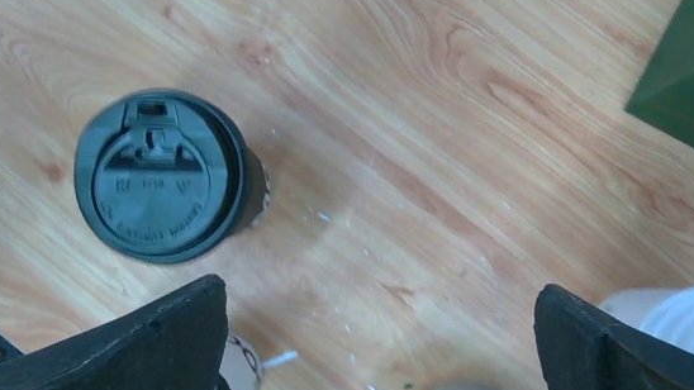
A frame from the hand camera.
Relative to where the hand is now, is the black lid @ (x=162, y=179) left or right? Left
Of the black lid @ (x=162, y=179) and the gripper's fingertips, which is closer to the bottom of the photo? The gripper's fingertips
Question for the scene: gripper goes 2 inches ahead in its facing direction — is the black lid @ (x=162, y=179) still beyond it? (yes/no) Yes
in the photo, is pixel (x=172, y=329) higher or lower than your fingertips Lower
